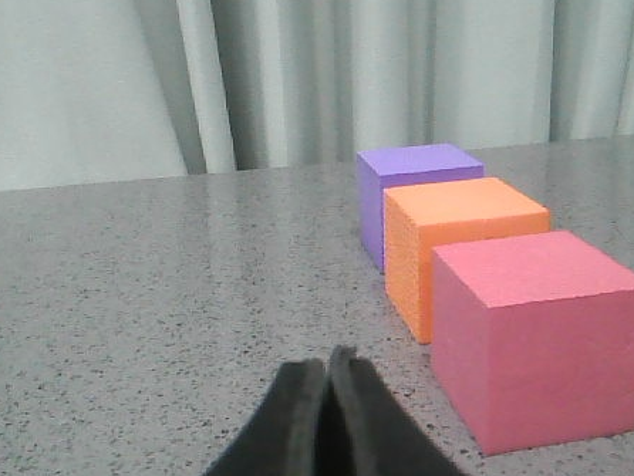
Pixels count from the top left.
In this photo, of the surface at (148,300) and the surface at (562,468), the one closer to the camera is the surface at (562,468).
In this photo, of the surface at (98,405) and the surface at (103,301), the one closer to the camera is the surface at (98,405).
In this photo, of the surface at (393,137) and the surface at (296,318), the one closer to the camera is the surface at (296,318).
